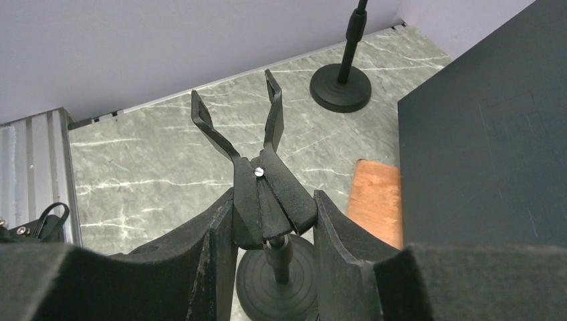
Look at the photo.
the clip @ (257, 194) observed depth = 12.8 cm
the wooden block @ (378, 201) observed depth = 39.5 cm
the point at (404, 162) or the point at (297, 72) in front = The point at (404, 162)
true distance the point at (297, 72) to the clip @ (257, 194) = 45.5 cm
the point at (390, 78) vs the point at (127, 136) nearer = The point at (127, 136)
the point at (273, 237) range from camera = 11.8 cm
the point at (222, 32) camera distance = 49.8 cm
